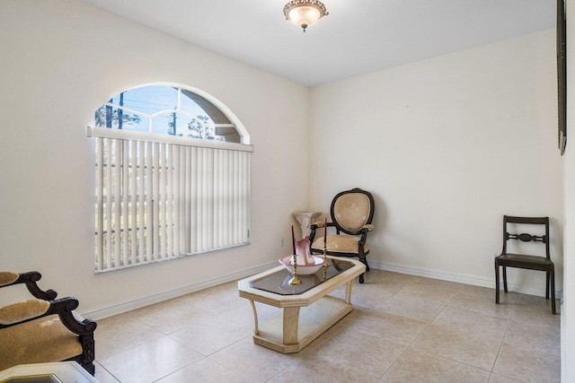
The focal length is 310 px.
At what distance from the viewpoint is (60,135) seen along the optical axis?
2.57 metres

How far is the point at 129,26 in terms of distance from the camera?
2.98 metres

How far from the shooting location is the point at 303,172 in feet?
16.5

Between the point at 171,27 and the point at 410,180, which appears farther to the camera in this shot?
the point at 410,180

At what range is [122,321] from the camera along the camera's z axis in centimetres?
272

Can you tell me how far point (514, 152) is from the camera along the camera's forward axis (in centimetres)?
341

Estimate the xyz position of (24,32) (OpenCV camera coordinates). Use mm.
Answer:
(-2024, -1225, 2389)

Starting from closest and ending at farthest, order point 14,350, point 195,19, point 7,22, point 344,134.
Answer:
1. point 14,350
2. point 7,22
3. point 195,19
4. point 344,134

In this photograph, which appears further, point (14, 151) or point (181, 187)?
point (181, 187)

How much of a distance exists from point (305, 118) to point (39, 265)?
3.87 metres

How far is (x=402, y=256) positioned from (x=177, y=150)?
3.17 m

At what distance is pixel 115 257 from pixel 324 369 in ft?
6.90

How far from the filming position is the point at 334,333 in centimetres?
250

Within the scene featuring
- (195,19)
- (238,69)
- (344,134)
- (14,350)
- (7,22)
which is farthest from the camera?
(344,134)

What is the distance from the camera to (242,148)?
13.0 feet

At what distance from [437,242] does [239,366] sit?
9.68 feet

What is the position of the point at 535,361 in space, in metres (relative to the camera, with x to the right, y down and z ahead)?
(1.66, 1.14, 2.08)

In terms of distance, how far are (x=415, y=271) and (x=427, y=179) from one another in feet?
3.99

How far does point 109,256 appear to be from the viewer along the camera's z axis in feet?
9.29

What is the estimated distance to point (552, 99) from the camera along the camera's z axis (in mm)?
3205

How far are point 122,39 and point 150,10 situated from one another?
0.40m

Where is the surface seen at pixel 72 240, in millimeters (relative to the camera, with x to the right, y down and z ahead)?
(-1824, 419, 2629)

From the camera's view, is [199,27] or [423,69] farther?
[423,69]
